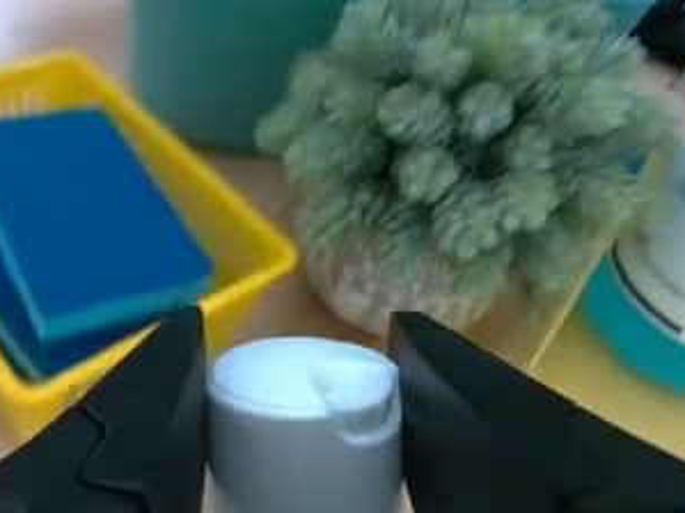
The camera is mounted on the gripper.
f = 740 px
<question>Report the depth value at pixel 470,406. Answer in metres. A rough figure will do.</question>
<answer>0.08 m</answer>
<question>How far is pixel 115,163 from where the picture was taken? Answer in metres. A rough figure will do.</question>
<answer>0.28 m</answer>
<question>Find the depth of pixel 596,182. Answer in metres. A rough figure will do.</question>
<answer>0.26 m</answer>
<question>distance from camera to pixel 145,92? Answer in metres. A rough figure will do.</question>
<answer>0.37 m</answer>
<question>Quick one: depth of pixel 459,241? Answer in metres. A rough figure will do.</question>
<answer>0.24 m</answer>
<question>How much distance separates the camera from pixel 97,328? Answer in metres. A rough figure will do.</question>
<answer>0.24 m</answer>
<question>what is distance of pixel 516,328 to the camera
Answer in metres. A rough figure will do.</question>
<answer>0.36 m</answer>
<question>Between pixel 596,182 and pixel 516,328, what's the distance? Answer in metres. A rough figure will do.</question>
<answer>0.11 m</answer>
